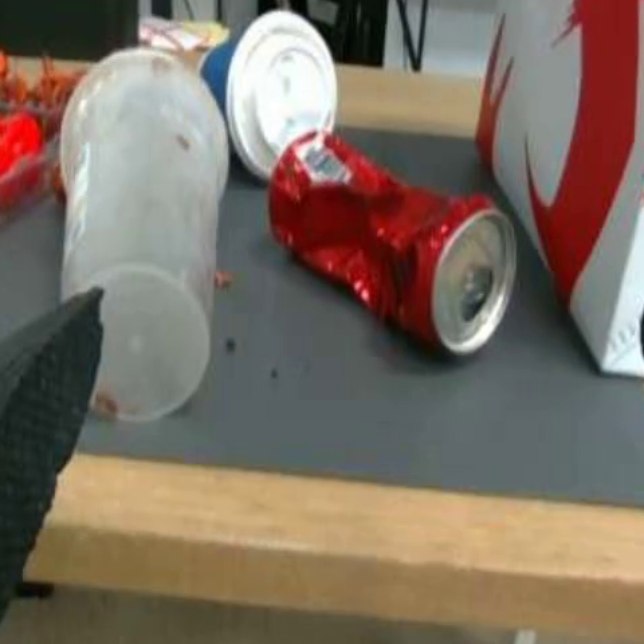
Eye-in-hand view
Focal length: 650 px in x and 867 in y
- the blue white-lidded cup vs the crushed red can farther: the blue white-lidded cup
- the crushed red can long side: 14.1 cm
